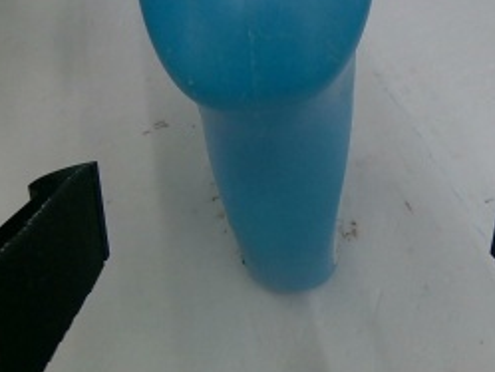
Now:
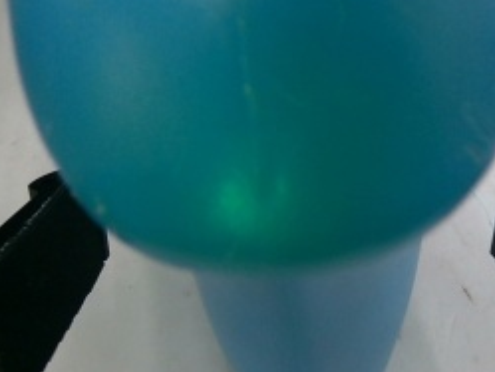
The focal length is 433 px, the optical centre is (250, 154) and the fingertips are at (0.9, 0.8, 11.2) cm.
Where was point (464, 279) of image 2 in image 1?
[406, 196]
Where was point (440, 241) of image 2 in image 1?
[387, 169]
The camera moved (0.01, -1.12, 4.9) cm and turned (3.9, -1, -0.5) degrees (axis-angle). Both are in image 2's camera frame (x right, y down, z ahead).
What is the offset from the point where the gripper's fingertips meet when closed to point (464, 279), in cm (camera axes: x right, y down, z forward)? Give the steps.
Match in image 1: (406, 196)
Lens distortion: small
Without the rotation = (406, 196) rotated by (-3.9, 1, 0.5) degrees = (416, 228)
Shift in y = 228 - 279 = -51 px
Pixels from centre = 228 - 154 = 74 px
Depth = (focal length · move down - pixels from centre · move ahead) / shift = (433 · (-1.12) - 74 · 4.9) / (-51) = (-484.96 - 362.6) / (-51) = -847.56 / (-51) = 16.6 cm
Right of the camera = (x - centre x) · depth / focal length = (464 - 250) · 16.6 / 433 = 8.2 cm
Down from the camera = (y - centre y) · depth / focal length = (279 - 154) · 16.6 / 433 = 4.8 cm
From the fingertips = (right, down, depth) - fingertips = (8.2, 4.8, 16.6) - (0.9, 0.8, 11.2) = (7.3, 4.0, 5.4) cm
Would closing now pinch that exact spot? no
